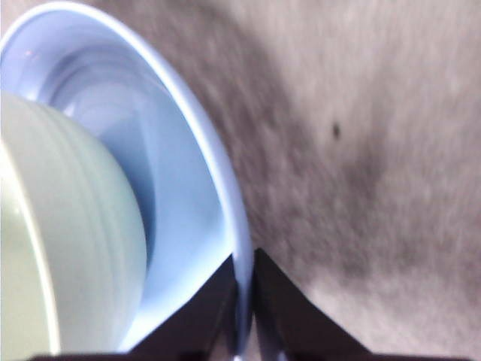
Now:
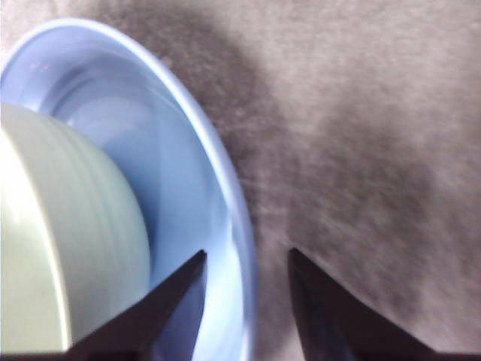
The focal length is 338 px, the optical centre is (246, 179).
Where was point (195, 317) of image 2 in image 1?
on the gripper
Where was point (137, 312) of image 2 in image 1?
on the gripper
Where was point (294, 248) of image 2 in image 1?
on the gripper
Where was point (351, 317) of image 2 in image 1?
on the gripper
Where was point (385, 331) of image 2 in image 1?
on the gripper
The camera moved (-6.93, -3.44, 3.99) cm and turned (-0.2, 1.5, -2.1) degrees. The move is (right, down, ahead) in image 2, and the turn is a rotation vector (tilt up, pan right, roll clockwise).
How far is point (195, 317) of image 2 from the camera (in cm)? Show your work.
In image 1: it moves with the camera, so can't triangulate
Estimated depth ≈ 10.3 cm
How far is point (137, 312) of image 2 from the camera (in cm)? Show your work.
In image 1: it moves with the camera, so can't triangulate
Estimated depth ≈ 8.0 cm
